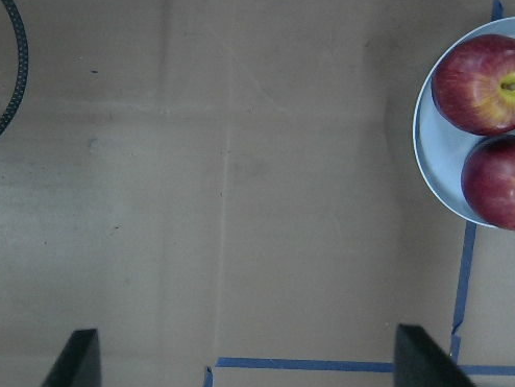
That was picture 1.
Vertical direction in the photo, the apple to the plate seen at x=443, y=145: down.
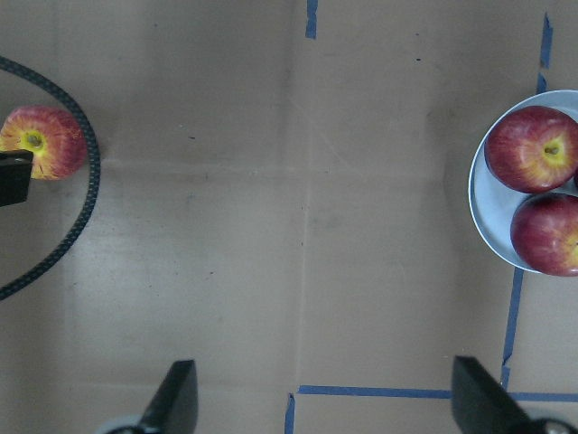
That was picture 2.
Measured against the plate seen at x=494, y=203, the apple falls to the left in the image.
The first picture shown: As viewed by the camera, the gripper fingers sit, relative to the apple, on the left.
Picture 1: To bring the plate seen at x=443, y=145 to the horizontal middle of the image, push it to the left.
